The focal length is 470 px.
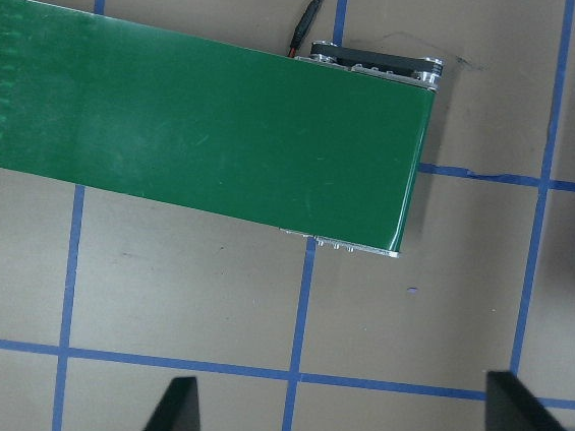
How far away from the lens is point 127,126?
0.422 metres

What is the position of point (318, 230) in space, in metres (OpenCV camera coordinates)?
(0.028, 0.013, 0.427)

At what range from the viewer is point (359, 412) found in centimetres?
51.7

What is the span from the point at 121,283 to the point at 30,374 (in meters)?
0.141

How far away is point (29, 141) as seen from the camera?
421 millimetres

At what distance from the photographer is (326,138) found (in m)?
0.422

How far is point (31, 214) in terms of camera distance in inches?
19.60

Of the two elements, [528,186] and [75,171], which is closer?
[75,171]

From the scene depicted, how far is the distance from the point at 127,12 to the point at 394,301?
0.409 metres

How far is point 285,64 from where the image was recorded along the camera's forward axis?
0.417 meters

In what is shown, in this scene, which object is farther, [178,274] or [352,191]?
[178,274]

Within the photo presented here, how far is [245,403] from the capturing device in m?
0.517

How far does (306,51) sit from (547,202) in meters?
0.303

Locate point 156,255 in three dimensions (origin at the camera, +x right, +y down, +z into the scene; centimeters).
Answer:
(-13.8, 4.2, 50.2)

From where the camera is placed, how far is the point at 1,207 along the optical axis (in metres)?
0.497

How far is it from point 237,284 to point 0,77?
29.0 centimetres

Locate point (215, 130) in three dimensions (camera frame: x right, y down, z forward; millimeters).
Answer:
(-64, -76, 422)

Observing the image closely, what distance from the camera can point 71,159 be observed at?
1.386ft

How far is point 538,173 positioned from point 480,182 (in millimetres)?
64

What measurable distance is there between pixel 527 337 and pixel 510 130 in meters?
0.228

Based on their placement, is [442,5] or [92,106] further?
[442,5]
